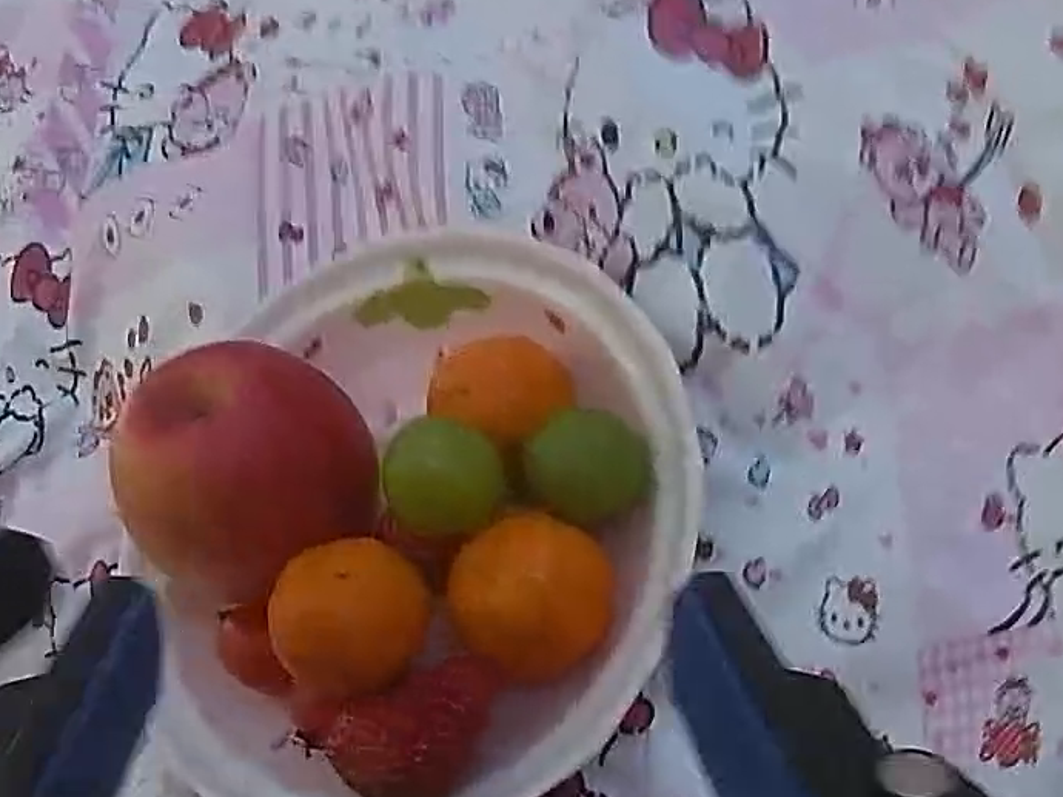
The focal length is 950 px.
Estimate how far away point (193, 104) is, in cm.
42.6
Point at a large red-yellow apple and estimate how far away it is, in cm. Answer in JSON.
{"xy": [241, 461], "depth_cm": 26.1}
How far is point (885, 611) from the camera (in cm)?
20.5
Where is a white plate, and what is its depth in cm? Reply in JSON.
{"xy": [224, 733], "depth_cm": 27.8}
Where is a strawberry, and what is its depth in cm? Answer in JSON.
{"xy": [404, 746], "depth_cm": 22.1}
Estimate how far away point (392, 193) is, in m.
0.342
